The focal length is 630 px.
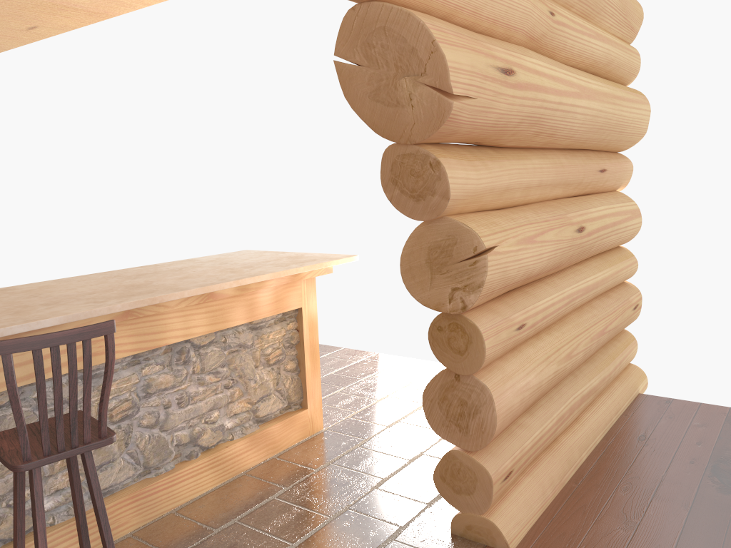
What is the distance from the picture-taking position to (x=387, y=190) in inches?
114

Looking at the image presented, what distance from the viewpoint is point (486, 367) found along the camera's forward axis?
315cm

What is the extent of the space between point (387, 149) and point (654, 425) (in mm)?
3061

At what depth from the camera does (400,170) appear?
2.80 m

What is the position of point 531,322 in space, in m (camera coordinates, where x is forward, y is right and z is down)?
(3.35, 0.88, 0.26)

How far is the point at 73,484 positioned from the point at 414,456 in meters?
2.16

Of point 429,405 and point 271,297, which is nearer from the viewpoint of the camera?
point 429,405

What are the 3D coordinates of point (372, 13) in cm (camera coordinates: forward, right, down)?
(239, 3, -98)

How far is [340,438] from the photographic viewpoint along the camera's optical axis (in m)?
4.48

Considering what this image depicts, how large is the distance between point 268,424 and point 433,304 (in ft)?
5.95

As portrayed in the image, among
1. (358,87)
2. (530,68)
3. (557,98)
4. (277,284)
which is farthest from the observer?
(277,284)

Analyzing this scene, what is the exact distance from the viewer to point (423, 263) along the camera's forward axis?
2993 mm

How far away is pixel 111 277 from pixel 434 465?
2.36 m

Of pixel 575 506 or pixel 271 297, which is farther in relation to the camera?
pixel 271 297

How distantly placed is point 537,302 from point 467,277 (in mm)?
794

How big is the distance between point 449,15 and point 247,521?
274cm

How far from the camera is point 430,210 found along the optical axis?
2838 mm

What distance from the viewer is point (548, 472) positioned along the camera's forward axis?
11.8ft

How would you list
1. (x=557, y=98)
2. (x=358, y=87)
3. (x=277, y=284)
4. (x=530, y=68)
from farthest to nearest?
(x=277, y=284), (x=557, y=98), (x=530, y=68), (x=358, y=87)

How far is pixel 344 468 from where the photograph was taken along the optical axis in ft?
13.2

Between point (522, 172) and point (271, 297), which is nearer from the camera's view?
point (522, 172)

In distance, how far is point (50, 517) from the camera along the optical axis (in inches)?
122

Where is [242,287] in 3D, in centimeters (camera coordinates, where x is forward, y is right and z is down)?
(387, -75, 9)
